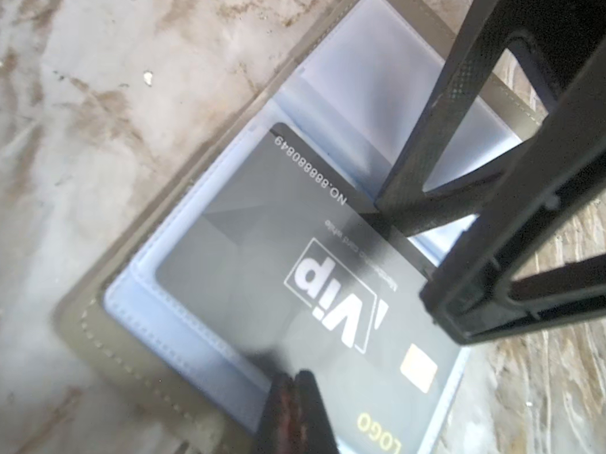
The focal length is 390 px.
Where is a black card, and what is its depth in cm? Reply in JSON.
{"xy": [286, 270], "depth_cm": 10.2}
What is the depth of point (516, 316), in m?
0.08
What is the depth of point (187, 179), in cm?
10.9
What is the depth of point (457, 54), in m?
0.11
